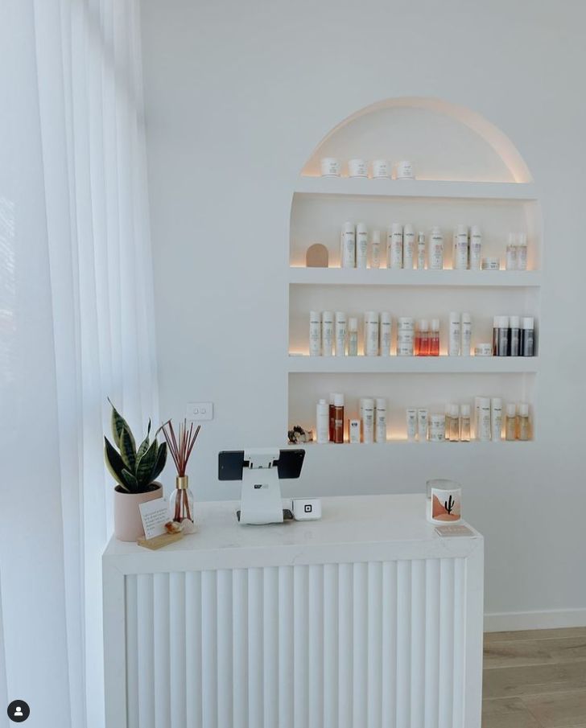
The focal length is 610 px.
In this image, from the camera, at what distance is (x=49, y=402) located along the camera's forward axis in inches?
44.8

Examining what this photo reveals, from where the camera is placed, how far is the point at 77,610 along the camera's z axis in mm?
1333

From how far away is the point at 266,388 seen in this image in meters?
2.79

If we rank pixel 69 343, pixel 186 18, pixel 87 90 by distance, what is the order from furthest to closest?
pixel 186 18 > pixel 87 90 > pixel 69 343

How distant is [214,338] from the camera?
2748 mm

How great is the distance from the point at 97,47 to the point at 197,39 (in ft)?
3.52

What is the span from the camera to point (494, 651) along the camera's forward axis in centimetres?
280

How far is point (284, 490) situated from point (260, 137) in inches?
63.4

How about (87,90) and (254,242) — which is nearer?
(87,90)

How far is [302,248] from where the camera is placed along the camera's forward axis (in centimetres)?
296

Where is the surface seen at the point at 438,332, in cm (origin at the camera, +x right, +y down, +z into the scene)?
(70, -15, 293)

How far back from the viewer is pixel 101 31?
1.76m

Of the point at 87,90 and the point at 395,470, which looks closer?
the point at 87,90

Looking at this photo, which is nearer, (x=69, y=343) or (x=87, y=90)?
(x=69, y=343)

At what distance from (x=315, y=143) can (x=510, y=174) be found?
3.39 ft

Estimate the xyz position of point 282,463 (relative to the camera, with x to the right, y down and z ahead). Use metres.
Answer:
(-0.03, 0.31, 1.86)

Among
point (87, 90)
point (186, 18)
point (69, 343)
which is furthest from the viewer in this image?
point (186, 18)

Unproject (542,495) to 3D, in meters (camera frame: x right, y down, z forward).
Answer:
(1.23, 0.65, 2.99)

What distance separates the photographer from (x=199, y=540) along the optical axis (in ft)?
5.52

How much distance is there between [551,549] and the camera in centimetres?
302

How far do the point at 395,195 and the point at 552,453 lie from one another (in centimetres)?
147

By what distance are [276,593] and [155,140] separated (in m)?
1.97

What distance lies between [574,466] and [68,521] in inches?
101
